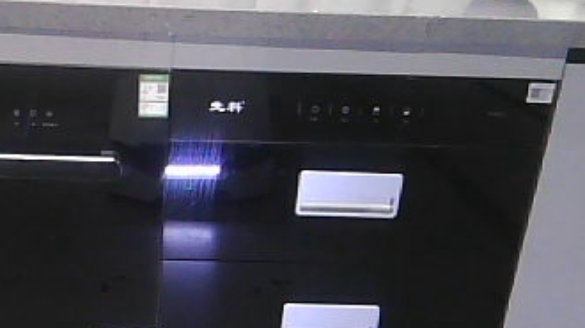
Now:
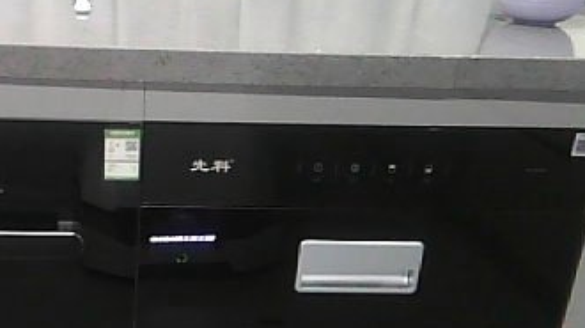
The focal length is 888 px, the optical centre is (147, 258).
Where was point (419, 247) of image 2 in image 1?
[399, 178]
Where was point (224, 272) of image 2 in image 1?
[236, 197]
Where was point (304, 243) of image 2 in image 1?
[303, 173]
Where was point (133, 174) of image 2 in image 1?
[163, 112]
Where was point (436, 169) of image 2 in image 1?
[413, 112]
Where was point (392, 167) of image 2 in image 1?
[376, 109]
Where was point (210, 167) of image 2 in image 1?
[225, 108]
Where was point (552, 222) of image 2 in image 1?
[510, 158]
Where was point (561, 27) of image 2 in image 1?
out of view
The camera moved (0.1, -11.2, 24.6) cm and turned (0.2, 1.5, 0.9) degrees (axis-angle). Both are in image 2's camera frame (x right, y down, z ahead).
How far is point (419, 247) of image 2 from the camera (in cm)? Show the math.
Same point in image 1: (399, 178)
Lens distortion: small
Without the rotation = (399, 178) rotated by (-0.2, -1.5, -0.9) degrees = (373, 178)
Disparity in y = 178 - 247 = -69 px
Pixels from centre = 178 - 258 = -80 px
Depth = (focal length × move down - pixels from centre × move ahead) / disparity = (888 × (-11.2) - (-80) × 24.6) / (-69) = (-9945.6 - (-1968)) / (-69) = -7977.6 / (-69) = 115.6 cm
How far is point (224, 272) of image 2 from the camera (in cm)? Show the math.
Same point in image 1: (236, 197)
Lens distortion: small
Without the rotation = (236, 197) rotated by (-0.2, -1.5, -0.9) degrees = (212, 199)
Disparity in y = 199 - 272 = -73 px
Pixels from centre = 199 - 258 = -59 px
Depth = (focal length × move down - pixels from centre × move ahead) / disparity = (888 × (-11.2) - (-59) × 24.6) / (-73) = (-9945.6 - (-1451.4)) / (-73) = -8494.2 / (-73) = 116.4 cm
